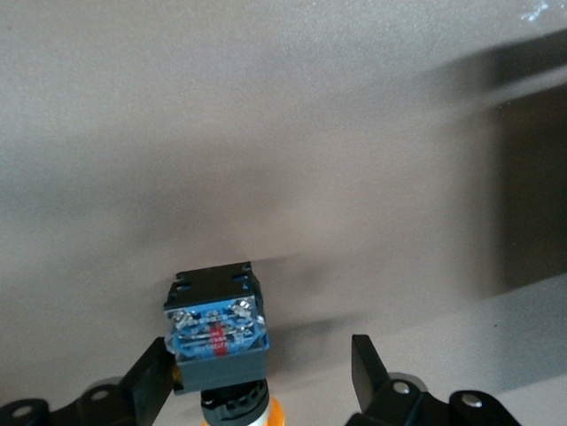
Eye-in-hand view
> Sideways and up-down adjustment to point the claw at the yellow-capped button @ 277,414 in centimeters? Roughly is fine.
1 centimeter right, then 4 centimeters down
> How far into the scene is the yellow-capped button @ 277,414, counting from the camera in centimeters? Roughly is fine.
Approx. 17 centimeters
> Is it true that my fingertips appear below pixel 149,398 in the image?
No
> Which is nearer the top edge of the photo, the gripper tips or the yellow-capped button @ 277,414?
The gripper tips
